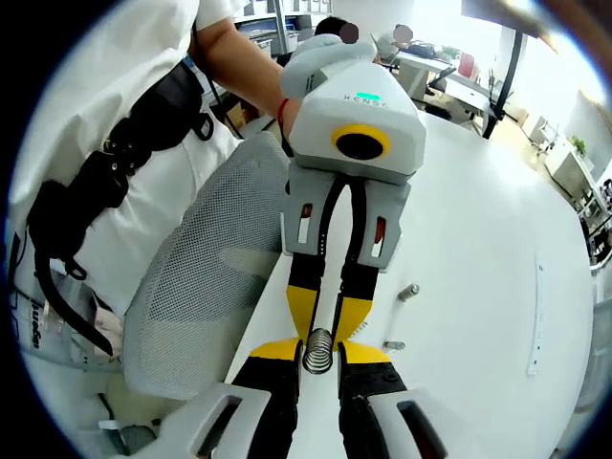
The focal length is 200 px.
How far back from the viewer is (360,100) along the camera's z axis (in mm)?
62

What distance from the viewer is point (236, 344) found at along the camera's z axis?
0.292 metres

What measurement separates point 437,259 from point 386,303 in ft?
0.403

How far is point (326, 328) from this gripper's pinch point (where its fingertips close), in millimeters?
162

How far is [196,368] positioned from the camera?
0.216 metres

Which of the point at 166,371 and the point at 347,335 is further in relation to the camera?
the point at 166,371

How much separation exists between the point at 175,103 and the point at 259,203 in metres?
0.209

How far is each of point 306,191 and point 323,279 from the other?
201 mm

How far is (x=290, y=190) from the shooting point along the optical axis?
0.425 feet

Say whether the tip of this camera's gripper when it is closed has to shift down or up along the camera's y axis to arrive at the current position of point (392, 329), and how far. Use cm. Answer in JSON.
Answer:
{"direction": "down", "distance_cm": 6.4}

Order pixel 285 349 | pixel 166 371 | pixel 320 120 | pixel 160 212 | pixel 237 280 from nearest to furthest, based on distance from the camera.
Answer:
pixel 320 120, pixel 285 349, pixel 160 212, pixel 166 371, pixel 237 280

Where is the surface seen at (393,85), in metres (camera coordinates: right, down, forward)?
(0.035, -0.072, 0.066)

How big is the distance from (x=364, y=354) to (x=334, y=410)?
0.226 m

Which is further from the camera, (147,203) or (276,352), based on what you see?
(147,203)

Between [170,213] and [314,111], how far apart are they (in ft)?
0.574

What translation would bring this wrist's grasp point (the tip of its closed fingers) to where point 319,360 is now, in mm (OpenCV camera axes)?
(-1, 3, -25)

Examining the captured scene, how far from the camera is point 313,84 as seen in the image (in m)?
0.079

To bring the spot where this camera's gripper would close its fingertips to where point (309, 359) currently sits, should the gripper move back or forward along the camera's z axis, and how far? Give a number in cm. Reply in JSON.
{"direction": "back", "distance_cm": 2.6}

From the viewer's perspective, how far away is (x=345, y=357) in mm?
88

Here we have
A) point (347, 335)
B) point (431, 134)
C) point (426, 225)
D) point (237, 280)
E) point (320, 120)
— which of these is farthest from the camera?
point (431, 134)

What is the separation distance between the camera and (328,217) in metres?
0.136

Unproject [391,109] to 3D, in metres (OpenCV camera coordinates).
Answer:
(0.030, -0.052, 0.062)

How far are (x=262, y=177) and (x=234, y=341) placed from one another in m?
0.275

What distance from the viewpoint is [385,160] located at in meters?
0.089

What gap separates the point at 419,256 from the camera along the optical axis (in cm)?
31.0

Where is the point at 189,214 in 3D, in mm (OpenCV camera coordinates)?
(-168, -40, 234)

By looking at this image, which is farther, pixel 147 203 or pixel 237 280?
pixel 237 280
